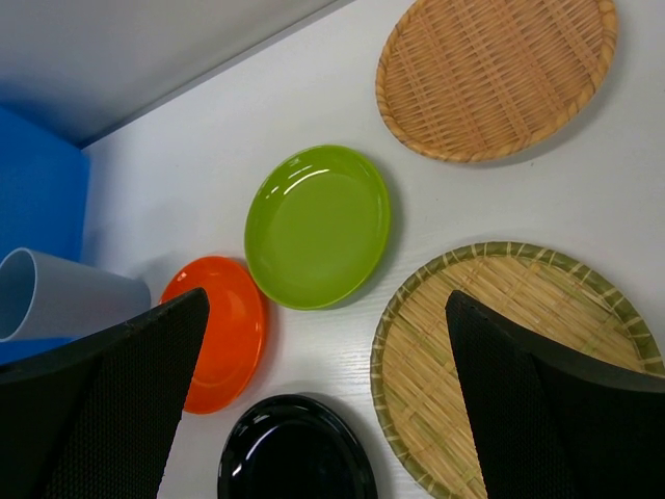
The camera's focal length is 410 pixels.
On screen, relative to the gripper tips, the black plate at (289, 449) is lower.
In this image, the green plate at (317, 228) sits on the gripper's left.
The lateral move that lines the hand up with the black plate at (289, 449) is 37 millimeters to the left.
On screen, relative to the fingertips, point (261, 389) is lower.
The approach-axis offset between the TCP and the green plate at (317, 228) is 171 millimeters.
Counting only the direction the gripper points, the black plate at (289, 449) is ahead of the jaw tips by 5 millimeters.
